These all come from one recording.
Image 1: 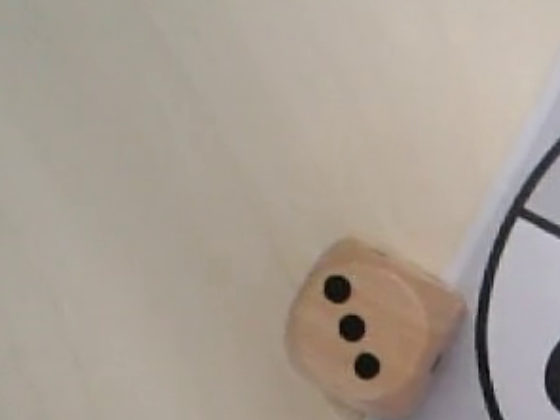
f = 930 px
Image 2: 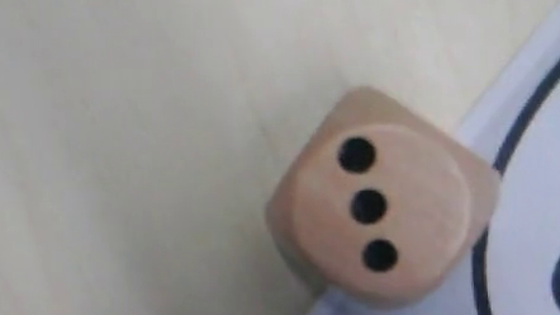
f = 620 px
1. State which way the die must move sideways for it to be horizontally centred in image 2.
left
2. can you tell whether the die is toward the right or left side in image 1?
right
